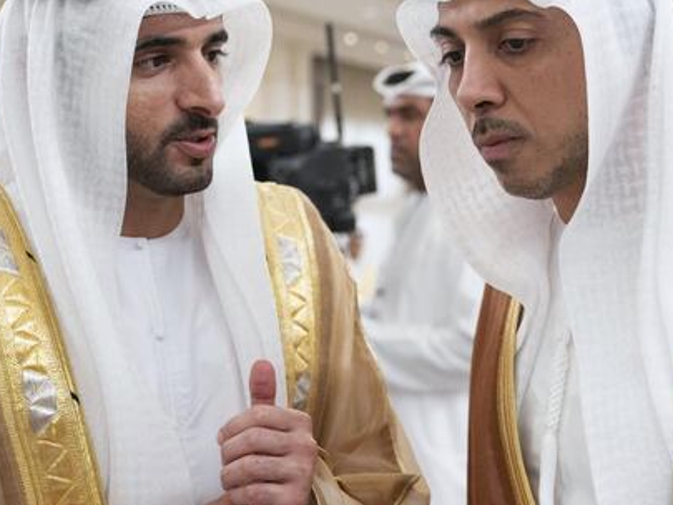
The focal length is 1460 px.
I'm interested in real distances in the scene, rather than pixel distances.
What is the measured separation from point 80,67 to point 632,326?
0.84 metres

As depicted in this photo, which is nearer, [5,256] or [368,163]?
[5,256]

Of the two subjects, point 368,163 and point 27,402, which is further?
point 368,163

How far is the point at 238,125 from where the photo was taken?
7.19 ft

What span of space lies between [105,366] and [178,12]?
0.52 meters

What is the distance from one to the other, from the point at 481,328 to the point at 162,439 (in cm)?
46

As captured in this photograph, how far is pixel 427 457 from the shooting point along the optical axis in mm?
4284

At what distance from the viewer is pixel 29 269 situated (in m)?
1.97

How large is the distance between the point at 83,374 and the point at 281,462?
0.97 feet

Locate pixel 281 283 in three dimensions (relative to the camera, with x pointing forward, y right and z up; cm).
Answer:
(210, -8, -4)

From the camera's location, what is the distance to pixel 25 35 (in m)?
2.05

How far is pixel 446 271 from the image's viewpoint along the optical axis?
4.40m

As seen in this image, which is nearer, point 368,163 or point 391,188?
point 368,163

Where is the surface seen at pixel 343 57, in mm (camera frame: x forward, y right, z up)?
(12820, 59, 1719)

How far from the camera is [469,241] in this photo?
6.44 feet

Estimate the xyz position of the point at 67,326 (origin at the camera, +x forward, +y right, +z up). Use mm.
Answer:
(1940, -354, -97)

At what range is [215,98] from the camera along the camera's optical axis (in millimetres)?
2052

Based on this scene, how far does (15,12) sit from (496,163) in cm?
73

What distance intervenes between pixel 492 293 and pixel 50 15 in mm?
717

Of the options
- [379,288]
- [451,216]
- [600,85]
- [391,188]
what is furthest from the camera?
[391,188]

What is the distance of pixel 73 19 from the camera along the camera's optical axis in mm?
2007

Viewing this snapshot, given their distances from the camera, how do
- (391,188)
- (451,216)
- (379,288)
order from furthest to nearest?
(391,188), (379,288), (451,216)

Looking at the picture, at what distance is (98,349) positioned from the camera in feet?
6.22
